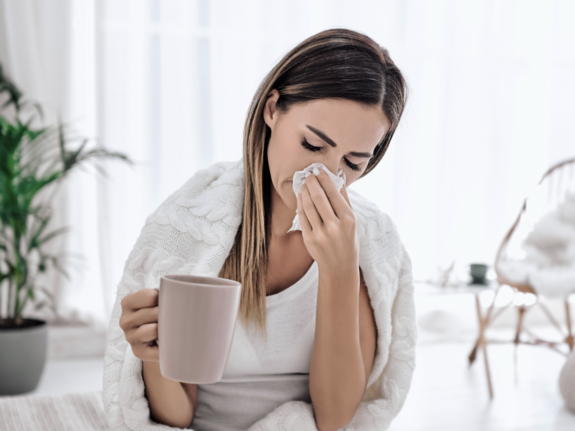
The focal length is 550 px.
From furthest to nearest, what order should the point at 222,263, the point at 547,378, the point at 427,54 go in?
1. the point at 427,54
2. the point at 547,378
3. the point at 222,263

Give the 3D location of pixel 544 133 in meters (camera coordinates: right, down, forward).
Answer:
(1.75, -0.56, 3.75)

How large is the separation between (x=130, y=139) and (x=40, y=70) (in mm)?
553

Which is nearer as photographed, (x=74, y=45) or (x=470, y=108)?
(x=74, y=45)

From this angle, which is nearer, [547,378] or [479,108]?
[547,378]

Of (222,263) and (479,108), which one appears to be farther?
(479,108)

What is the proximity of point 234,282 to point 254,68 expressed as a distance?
2.74 metres

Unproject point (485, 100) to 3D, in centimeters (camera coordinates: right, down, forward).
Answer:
(129, -75, 360)

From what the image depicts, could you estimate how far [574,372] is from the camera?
2.33 metres

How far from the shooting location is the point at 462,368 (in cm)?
295

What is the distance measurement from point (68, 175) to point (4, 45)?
695 mm

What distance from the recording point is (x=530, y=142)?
3739 millimetres

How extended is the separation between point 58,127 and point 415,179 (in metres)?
2.14

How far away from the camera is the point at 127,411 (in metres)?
0.86

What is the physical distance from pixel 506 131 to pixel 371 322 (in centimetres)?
300

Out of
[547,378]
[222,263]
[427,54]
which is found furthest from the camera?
[427,54]

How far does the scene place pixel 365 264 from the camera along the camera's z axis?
3.49 ft

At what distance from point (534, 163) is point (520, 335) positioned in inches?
45.7

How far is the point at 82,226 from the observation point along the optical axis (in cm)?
292

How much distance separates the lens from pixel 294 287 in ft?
3.42

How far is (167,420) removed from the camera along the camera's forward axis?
2.93 feet

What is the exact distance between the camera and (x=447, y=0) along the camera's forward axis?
348 centimetres

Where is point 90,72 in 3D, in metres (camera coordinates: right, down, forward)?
(-1.05, -0.77, 2.95)
